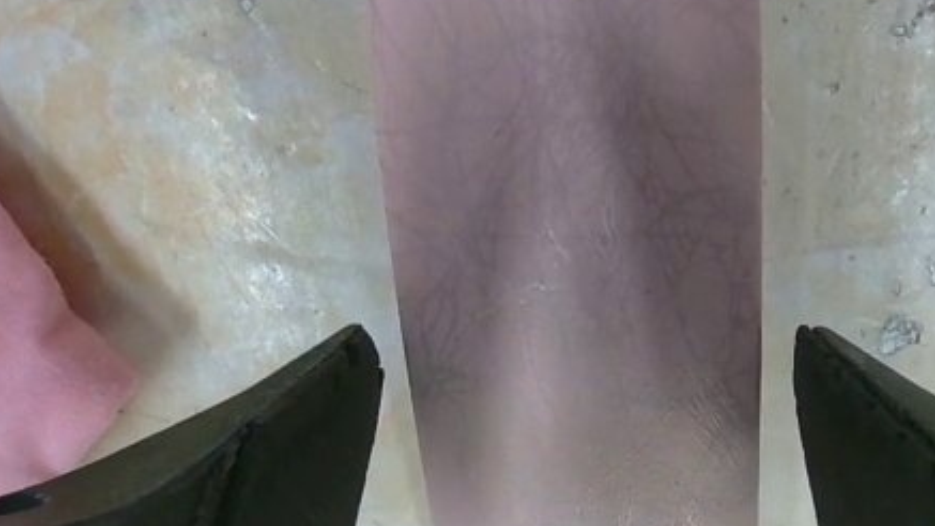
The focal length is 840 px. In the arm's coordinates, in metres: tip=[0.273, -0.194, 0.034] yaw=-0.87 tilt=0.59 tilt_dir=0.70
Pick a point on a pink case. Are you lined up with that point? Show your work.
Pink case: at (572, 264)
Where the gripper would land: (587, 350)
Offset right in the image ≈ -0.003 m
Offset up in the image ≈ 0.022 m
Image right, in the arm's axes = (cos(yaw), sin(yaw)) = (cos(-0.87), sin(-0.87)) = (0.645, -0.764)
Image up, in the arm's axes = (-sin(yaw), cos(yaw)) = (0.764, 0.645)
Move = offset right × image right + offset up × image up = -0.003 × (0.645, -0.764) + 0.022 × (0.764, 0.645) = (0.015, 0.016) m
New position = tip + move = (0.273, -0.194) + (0.015, 0.016) = (0.288, -0.178) m
Length of the move = √(0.015² + 0.016²) = 0.022 m
Lined up (within 0.02 m)? 0.022 ≥ 0.02, so no
